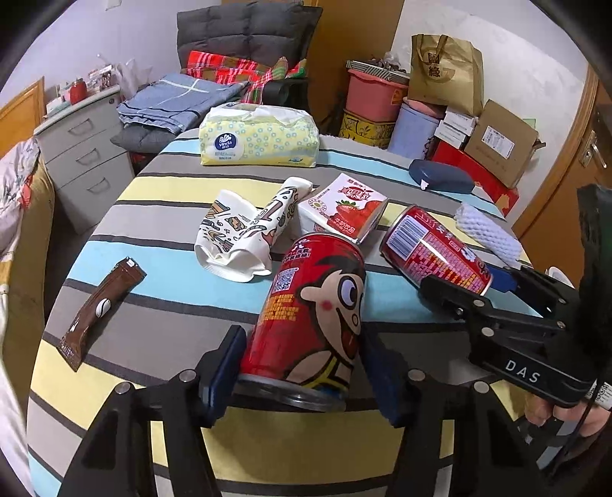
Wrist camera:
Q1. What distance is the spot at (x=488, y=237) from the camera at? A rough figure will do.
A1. Approximately 9 in

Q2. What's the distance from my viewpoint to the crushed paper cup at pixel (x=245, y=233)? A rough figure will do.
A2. Approximately 5 in

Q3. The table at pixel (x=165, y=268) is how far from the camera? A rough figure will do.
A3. Approximately 6 in

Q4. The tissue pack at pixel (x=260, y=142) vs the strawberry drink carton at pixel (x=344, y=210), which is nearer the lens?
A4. The strawberry drink carton

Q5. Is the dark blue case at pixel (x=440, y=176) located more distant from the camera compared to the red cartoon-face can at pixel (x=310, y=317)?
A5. Yes

